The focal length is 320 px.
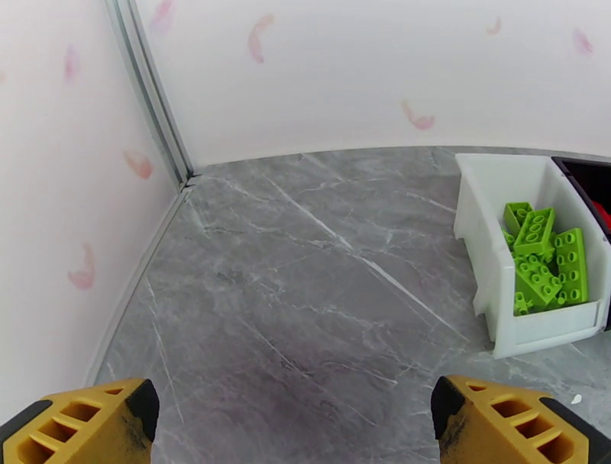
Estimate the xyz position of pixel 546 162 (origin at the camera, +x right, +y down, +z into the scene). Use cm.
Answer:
(25.8, -8.2, 24.0)

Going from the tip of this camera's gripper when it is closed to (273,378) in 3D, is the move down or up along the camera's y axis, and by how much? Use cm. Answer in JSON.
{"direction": "down", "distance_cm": 5.9}

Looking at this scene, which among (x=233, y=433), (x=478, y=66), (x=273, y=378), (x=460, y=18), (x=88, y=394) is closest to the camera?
(x=88, y=394)

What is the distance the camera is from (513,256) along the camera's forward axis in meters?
0.235

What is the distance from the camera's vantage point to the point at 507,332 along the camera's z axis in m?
0.174

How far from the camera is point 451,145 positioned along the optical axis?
44.6 cm

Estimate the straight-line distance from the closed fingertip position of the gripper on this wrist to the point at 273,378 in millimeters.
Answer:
158

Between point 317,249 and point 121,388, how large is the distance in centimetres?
26.4

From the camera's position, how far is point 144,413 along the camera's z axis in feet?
0.261

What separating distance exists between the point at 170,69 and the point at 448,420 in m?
0.540

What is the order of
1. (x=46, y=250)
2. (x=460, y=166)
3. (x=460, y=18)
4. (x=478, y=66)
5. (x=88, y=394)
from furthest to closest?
1. (x=478, y=66)
2. (x=460, y=18)
3. (x=46, y=250)
4. (x=460, y=166)
5. (x=88, y=394)

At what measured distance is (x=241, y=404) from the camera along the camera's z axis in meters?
0.222

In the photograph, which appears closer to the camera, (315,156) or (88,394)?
(88,394)

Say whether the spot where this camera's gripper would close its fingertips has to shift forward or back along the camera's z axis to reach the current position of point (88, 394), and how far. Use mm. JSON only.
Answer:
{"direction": "back", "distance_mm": 21}

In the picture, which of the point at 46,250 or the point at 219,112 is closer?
the point at 46,250

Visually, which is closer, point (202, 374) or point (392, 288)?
point (202, 374)

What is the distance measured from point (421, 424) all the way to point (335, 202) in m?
0.264

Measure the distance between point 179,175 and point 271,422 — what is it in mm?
456

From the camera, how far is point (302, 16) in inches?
14.02

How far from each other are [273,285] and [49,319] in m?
0.270

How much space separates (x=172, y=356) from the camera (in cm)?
26.4

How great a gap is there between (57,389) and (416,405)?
37.7 cm

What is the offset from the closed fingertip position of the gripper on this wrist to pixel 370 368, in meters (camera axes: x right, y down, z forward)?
(0.054, 0.048, 0.136)

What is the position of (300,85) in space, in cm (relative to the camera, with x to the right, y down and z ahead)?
(0.6, -23.0, 43.0)

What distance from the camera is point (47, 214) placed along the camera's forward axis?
28.3 centimetres

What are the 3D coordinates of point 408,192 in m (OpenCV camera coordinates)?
(0.134, -0.059, 0.366)

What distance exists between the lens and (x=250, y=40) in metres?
0.388
